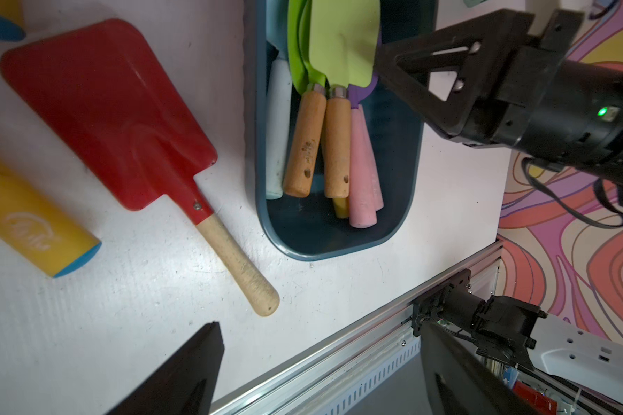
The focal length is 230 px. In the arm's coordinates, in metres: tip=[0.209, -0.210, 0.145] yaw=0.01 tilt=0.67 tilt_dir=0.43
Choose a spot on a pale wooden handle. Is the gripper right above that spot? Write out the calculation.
Pale wooden handle: at (238, 266)
Where the gripper would land: (237, 250)
Offset right in the image ≈ -0.001 m
Offset up in the image ≈ -0.011 m
Image right, in the arm's axes = (cos(yaw), sin(yaw)) = (cos(0.01), sin(0.01)) = (1.000, 0.010)
Image up, in the arm's axes = (-sin(yaw), cos(yaw)) = (-0.010, 1.000)
Move = offset right × image right + offset up × image up = -0.001 × (1.000, 0.010) + (-0.011) × (-0.010, 1.000) = (-0.001, -0.011) m
New position = tip + move = (0.209, -0.210) + (-0.001, -0.011) = (0.208, -0.221) m
Distance to move = √((-0.001)² + (-0.011)²) = 0.011 m
Lined up (within 0.02 m)? 0.011 < 0.02, so yes
